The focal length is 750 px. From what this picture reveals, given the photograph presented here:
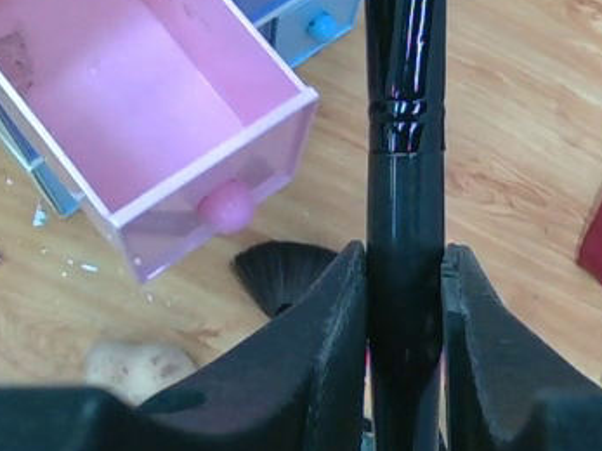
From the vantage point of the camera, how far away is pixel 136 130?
306 mm

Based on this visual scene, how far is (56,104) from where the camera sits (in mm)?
308

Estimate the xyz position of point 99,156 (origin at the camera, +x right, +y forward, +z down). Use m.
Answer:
(-0.074, 0.302, -0.027)

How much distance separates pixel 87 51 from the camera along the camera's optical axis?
315 mm

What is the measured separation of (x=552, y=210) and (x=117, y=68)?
308 mm

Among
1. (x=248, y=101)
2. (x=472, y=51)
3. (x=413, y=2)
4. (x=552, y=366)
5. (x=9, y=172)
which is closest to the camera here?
(x=552, y=366)

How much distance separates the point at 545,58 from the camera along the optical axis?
53.1cm

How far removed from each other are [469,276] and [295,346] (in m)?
0.038

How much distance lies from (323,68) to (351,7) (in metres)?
0.046

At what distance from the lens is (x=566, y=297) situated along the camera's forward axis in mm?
475

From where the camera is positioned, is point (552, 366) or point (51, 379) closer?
point (552, 366)

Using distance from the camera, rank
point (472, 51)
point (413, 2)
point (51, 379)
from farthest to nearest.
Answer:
1. point (472, 51)
2. point (51, 379)
3. point (413, 2)

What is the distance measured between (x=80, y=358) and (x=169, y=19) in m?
0.216

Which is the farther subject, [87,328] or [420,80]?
[87,328]

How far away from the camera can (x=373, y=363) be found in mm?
132

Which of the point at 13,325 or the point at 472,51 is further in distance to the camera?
the point at 472,51

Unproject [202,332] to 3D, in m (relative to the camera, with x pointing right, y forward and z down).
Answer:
(-0.054, 0.452, 0.060)

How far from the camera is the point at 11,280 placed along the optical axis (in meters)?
0.453

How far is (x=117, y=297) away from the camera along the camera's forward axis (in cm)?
45.4

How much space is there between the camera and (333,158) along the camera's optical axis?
1.613 ft

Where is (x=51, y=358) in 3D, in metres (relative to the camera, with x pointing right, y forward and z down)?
(-0.131, 0.442, 0.070)

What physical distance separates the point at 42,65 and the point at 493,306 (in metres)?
0.254

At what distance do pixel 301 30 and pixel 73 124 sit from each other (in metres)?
0.199
